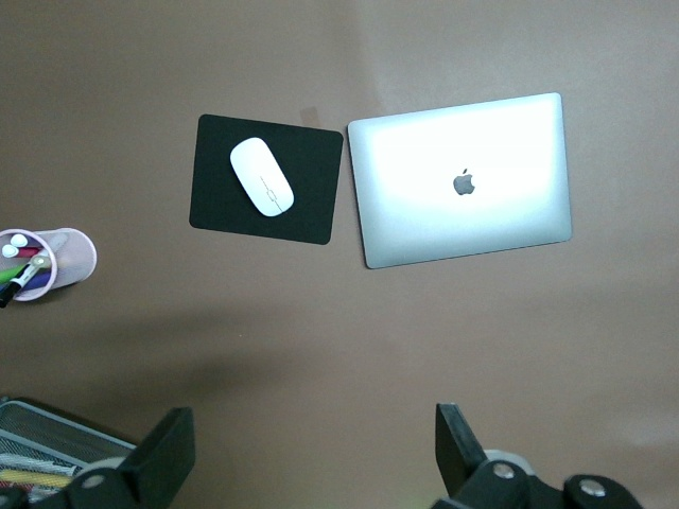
**Compute the depth of the point at <103, 82> in camera coordinates.**
The distance from the camera to the point at <103, 82> comes out to 57.5 cm.

**How far from the point at <431, 214> is the point at <143, 90>?**
Measured point to point, the point at <143, 90> and the point at <431, 214> are 44.4 cm apart.

**How far from the point at <140, 83> is the point at <286, 141>?**
Straight-line distance, the point at <286, 141> to the point at <140, 83>: 22.1 cm.

**Tell me how far into the scene the point at <83, 402> sits, measured from the camera.**
The point at <83, 402> appears at a camera distance of 62.9 cm.

**Can you tell how far the point at <286, 141> is from the camera?**
From where the picture was taken, the point at <286, 141> is about 58.5 cm away.

**Where along the depth axis is the point at <592, 460>, counting from the camera?**
The distance from the camera to the point at <592, 460> is 64.1 cm.

**In this picture, how far from the camera is the point at <140, 83>?**
In this image, the depth of the point at <140, 83> is roughly 57.5 cm.

**The point at <431, 214> closer than 20 cm to the lens?**
no

